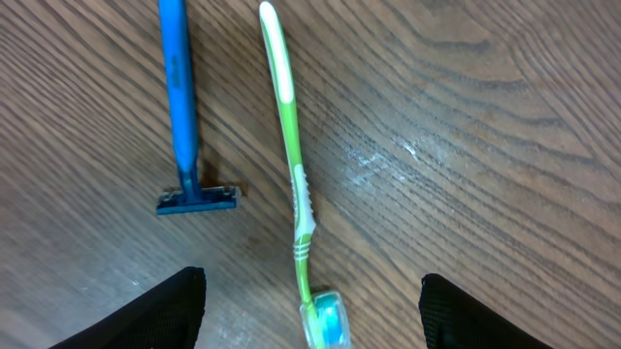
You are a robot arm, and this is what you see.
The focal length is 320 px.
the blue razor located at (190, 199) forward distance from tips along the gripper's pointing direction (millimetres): 64
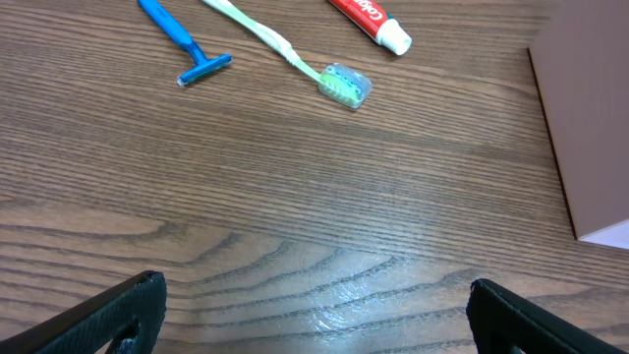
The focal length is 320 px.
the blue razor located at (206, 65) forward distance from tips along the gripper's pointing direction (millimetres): 170
